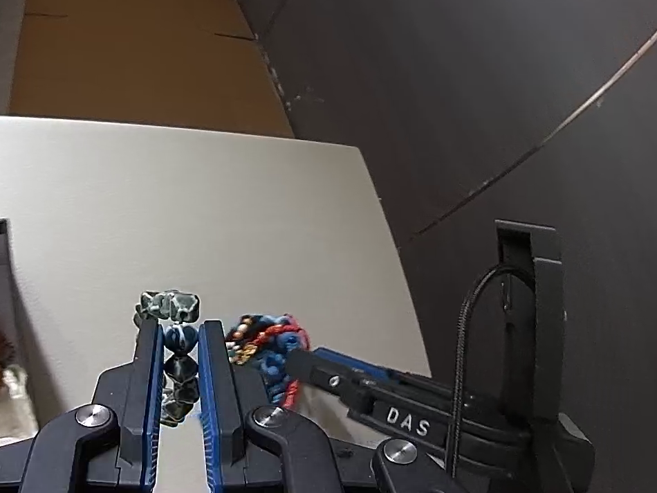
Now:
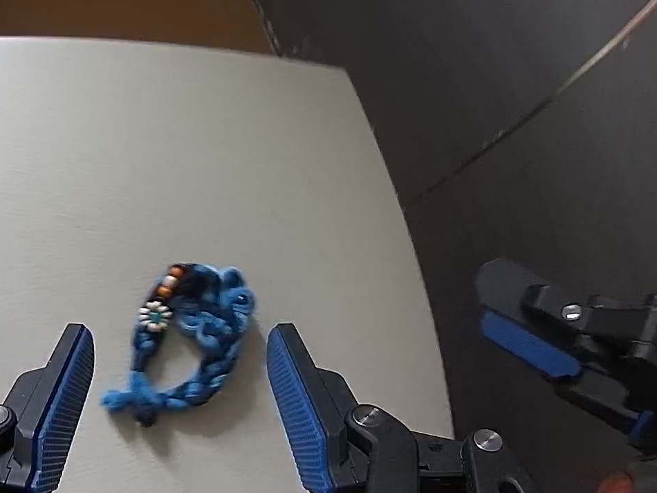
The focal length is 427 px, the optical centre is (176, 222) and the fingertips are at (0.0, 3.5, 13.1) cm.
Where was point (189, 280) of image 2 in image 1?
[256, 327]
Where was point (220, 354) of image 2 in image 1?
[279, 380]
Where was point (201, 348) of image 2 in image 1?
[266, 376]
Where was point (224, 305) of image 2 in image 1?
[280, 344]
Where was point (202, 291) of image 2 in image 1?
[265, 334]
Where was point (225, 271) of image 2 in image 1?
[279, 319]
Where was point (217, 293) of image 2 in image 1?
[275, 335]
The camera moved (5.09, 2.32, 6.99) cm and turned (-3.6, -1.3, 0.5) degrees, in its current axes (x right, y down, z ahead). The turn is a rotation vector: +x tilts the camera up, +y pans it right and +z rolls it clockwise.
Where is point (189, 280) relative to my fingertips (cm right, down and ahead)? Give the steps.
Match in image 1: (256, 327)
Lens distortion: small
With the camera's turn undone = (256, 327) rotated by (3.6, 1.3, -0.5) degrees = (266, 299)
Parallax in x = 266 - 189 = 77 px
Pixels from centre = 266 - 176 = 90 px
Depth = (focal length * move right - pixels from centre * move ahead) / parallax = (427 * 5.09 - 90 * 6.99) / 77 = (2173.43 - 629.1) / 77 = 1544.33 / 77 = 20.1 cm
Right of the camera = (x - centre x) * depth / focal length = (189 - 176) * 20.1 / 427 = 0.6 cm
Down from the camera = (y - centre y) * depth / focal length = (280 - 222) * 20.1 / 427 = 2.7 cm
Offset = (right, down, depth) - fingertips = (0.6, 2.7, 20.1) - (0.0, 3.5, 13.1) = (0.6, -0.8, 7.0) cm
Between the fingers? no
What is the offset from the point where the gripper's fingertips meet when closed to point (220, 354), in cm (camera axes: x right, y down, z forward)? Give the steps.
Match in image 1: (279, 380)
Lens distortion: too large to triangulate
Estimated depth ≈ 18.1 cm
Right of the camera ≈ 1.9 cm
Down from the camera ≈ 5.8 cm
Offset = (right, down, depth) - fingertips = (1.9, 5.8, 18.1) - (0.0, 3.5, 13.1) = (1.9, 2.3, 5.0) cm
Between the fingers? no
